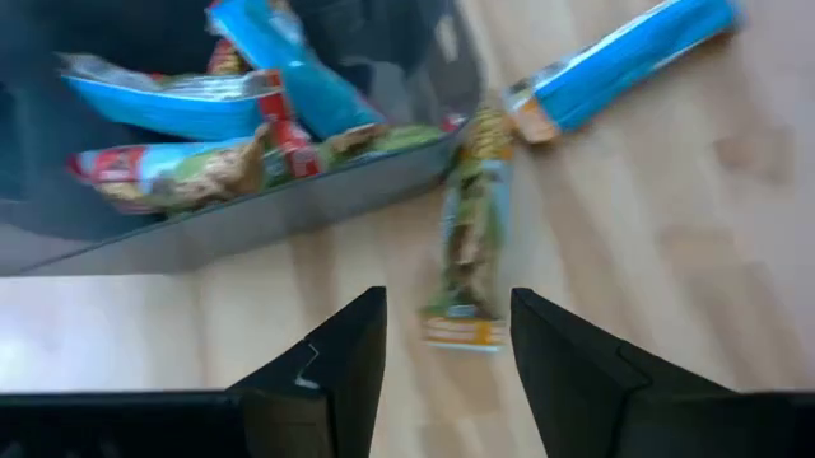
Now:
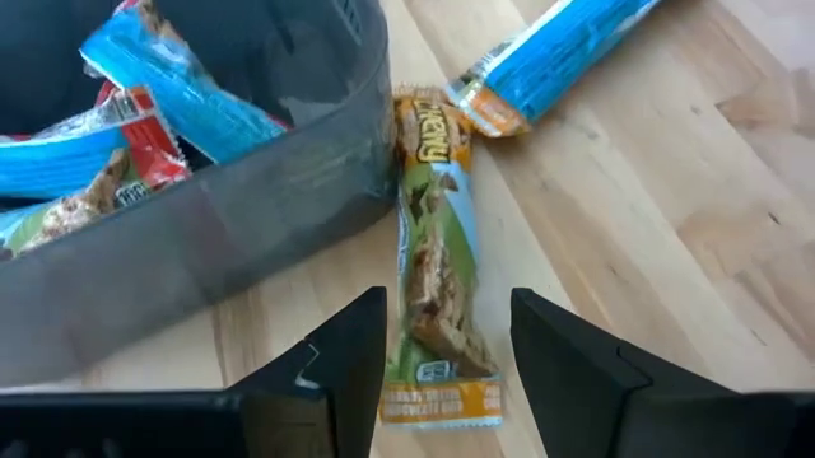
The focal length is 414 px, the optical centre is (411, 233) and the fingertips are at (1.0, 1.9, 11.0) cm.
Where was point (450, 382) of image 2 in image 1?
[469, 319]
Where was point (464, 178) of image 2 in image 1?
[504, 172]
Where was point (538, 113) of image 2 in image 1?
[571, 128]
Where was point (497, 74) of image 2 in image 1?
[546, 90]
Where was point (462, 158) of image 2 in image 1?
[506, 155]
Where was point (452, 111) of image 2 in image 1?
[504, 114]
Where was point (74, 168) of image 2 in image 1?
[216, 121]
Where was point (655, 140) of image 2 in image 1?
[655, 165]
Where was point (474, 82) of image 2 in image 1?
[526, 91]
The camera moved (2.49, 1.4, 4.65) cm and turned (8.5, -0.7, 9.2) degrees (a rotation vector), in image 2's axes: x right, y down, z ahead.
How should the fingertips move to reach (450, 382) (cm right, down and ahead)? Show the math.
Match in image 1: (469, 319)
Lens distortion: small
Without the rotation = (469, 319) rotated by (-8.5, 0.7, -9.2) degrees = (495, 374)
Disparity in x = 495 - 450 = 45 px
Pixels from centre = 495 - 411 = 84 px
Depth = (focal length * move right - pixels from centre * move ahead) / disparity = (414 * 2.49 - 84 * 4.65) / 45 = (1030.86 - 390.6) / 45 = 640.26 / 45 = 14.2 cm
Right of the camera = (x - centre x) * depth / focal length = (450 - 411) * 14.2 / 414 = 1.3 cm
Down from the camera = (y - centre y) * depth / focal length = (382 - 233) * 14.2 / 414 = 5.1 cm
From the fingertips = (right, down, depth) - fingertips = (1.3, 5.1, 14.2) - (1.0, 1.9, 11.0) = (0.3, 3.2, 3.2) cm
Would the fingertips close on that exact spot? no
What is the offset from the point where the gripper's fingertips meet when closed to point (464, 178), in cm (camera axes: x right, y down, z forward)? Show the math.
Match in image 1: (504, 172)
Lens distortion: small
Without the rotation = (504, 172) rotated by (-8.5, 0.7, -9.2) degrees = (502, 219)
Disparity in y = 219 - 178 = 41 px
Pixels from centre = 219 - 233 = -14 px
Depth = (focal length * move down - pixels from centre * move ahead) / disparity = (414 * 1.4 - (-14) * 4.65) / 41 = (579.6 - (-65.1)) / 41 = 644.7 / 41 = 15.7 cm
Right of the camera = (x - centre x) * depth / focal length = (464 - 411) * 15.7 / 414 = 2.0 cm
Down from the camera = (y - centre y) * depth / focal length = (178 - 233) * 15.7 / 414 = -2.1 cm
From the fingertips = (right, down, depth) - fingertips = (2.0, -2.1, 15.7) - (1.0, 1.9, 11.0) = (1.0, -4.0, 4.7) cm
Would the fingertips close on that exact spot? no
